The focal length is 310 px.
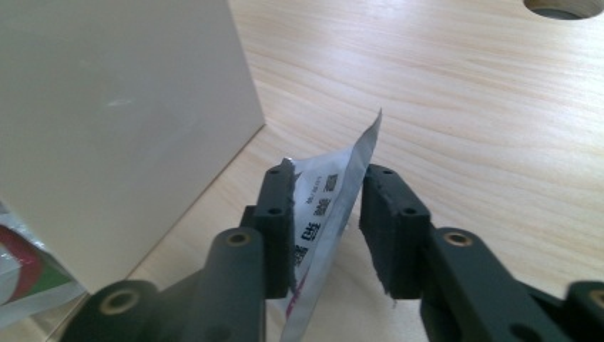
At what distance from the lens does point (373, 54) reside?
8.60 inches

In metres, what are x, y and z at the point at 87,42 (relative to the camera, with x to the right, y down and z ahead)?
(-0.067, -0.041, 0.096)

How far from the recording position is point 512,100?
17.6cm

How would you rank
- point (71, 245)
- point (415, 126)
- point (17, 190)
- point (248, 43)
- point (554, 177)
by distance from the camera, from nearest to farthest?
1. point (17, 190)
2. point (71, 245)
3. point (554, 177)
4. point (415, 126)
5. point (248, 43)

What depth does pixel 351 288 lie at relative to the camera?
0.129m

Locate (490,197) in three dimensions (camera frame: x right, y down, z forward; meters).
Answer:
(0.089, 0.012, 0.143)

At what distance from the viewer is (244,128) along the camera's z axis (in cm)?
17.8

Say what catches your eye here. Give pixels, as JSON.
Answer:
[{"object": "sachet", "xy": [322, 208]}]

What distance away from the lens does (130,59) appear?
0.109 metres

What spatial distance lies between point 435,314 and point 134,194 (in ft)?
0.398

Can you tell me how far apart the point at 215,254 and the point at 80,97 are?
7.6cm

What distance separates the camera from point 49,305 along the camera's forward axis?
12.9 centimetres

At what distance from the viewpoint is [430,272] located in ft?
0.231

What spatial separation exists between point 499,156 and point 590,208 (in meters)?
0.041

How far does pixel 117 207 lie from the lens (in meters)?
0.127

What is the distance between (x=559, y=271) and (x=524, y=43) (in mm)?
156

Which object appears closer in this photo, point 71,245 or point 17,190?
point 17,190

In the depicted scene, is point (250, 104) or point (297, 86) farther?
point (297, 86)
